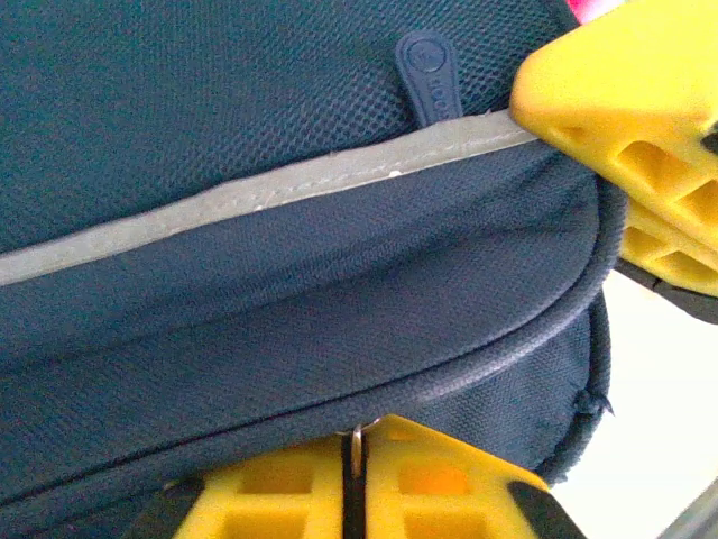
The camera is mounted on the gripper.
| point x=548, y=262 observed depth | 0.08 metres |
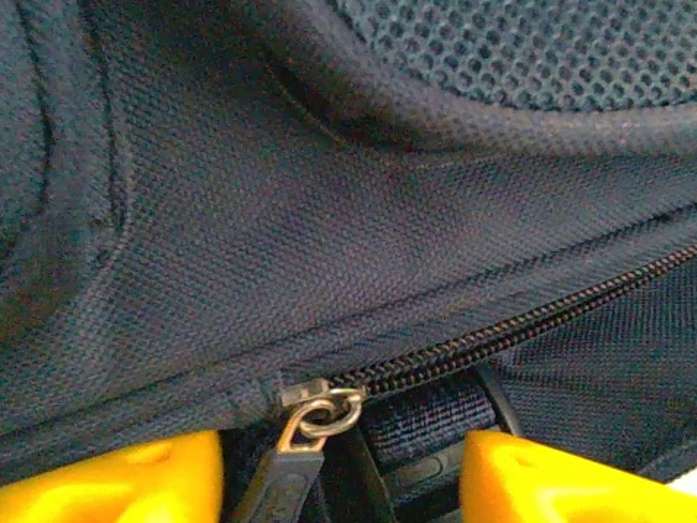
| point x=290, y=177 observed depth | 0.07 metres |
